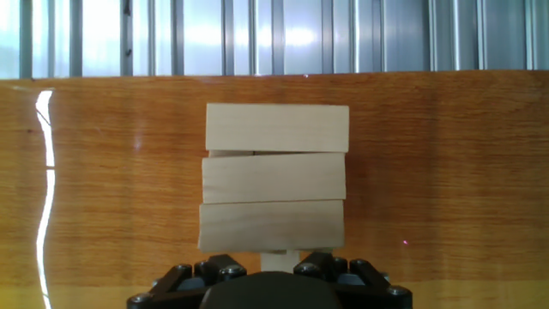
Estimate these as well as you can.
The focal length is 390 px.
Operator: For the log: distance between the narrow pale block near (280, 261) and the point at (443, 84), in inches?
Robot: approx 7.6 in
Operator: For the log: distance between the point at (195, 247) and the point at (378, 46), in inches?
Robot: approx 8.4 in
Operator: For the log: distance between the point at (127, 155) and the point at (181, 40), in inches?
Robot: approx 3.9 in
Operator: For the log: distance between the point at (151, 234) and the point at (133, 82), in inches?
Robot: approx 4.7 in
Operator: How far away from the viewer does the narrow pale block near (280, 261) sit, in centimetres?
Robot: Around 21.2 cm.
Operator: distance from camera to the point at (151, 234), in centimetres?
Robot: Roughly 30.1 cm.
